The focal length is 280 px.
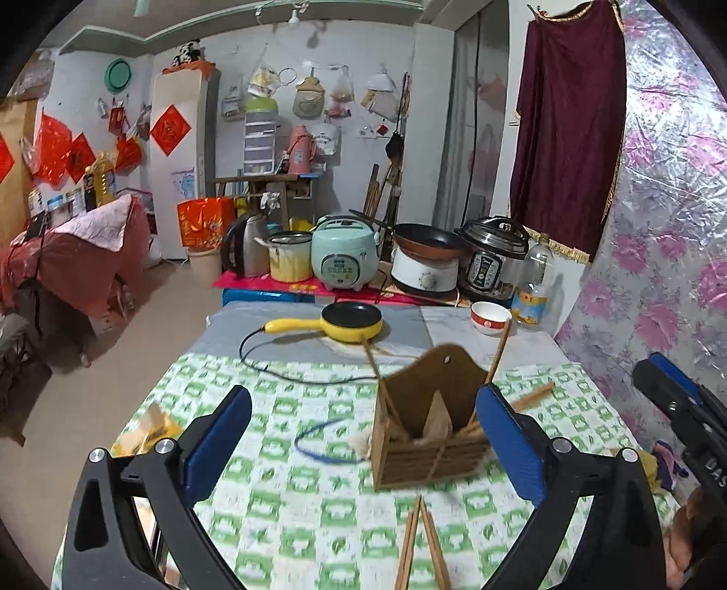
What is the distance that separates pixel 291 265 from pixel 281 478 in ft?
2.280

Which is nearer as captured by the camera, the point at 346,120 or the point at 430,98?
the point at 430,98

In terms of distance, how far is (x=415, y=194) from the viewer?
207.0 centimetres

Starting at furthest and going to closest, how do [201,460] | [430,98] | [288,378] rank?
[430,98], [288,378], [201,460]

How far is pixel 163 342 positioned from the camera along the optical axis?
120.6 centimetres

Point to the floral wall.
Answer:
(659, 272)

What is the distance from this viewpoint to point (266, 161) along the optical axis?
1.717 metres

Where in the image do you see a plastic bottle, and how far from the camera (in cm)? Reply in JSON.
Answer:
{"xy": [536, 282], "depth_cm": 70.4}

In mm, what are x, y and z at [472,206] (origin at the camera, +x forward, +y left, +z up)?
(2153, -917, 878)

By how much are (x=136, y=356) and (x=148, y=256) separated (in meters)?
1.358

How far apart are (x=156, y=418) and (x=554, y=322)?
3.466 feet

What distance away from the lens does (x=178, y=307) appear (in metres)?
1.502

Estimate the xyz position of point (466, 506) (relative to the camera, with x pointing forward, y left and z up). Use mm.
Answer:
(284, -134, -261)

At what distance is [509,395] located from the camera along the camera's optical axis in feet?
1.574

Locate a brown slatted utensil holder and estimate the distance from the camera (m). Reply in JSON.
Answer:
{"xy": [430, 420], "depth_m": 0.310}

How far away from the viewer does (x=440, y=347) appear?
28.6cm

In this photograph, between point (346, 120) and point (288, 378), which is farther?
point (346, 120)

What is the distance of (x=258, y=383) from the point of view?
18.94 inches

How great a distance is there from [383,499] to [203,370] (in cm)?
42.2

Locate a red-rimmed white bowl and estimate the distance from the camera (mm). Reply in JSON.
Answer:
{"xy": [491, 316], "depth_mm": 701}

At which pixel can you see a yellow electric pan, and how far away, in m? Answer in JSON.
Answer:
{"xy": [352, 320], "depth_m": 0.660}

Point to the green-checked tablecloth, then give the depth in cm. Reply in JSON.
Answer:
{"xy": [291, 508], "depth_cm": 27.3}

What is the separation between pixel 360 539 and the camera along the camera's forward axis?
0.245m
